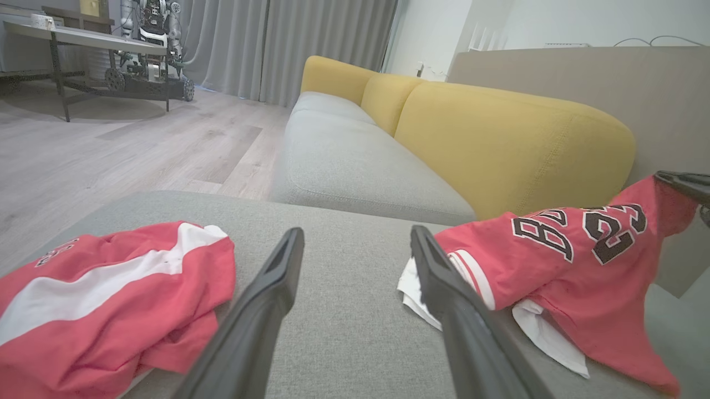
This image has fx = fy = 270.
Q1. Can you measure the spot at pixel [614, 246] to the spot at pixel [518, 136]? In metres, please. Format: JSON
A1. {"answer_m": 0.54}

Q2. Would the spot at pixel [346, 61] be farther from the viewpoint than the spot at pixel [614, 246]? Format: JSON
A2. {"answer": true}

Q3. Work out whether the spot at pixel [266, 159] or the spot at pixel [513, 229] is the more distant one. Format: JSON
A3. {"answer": "spot at pixel [266, 159]"}

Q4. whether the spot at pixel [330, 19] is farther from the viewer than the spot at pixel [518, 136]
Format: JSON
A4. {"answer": true}

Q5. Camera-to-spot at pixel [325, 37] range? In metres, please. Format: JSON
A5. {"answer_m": 3.27}

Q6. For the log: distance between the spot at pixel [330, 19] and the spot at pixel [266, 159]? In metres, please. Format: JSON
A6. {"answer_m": 2.51}

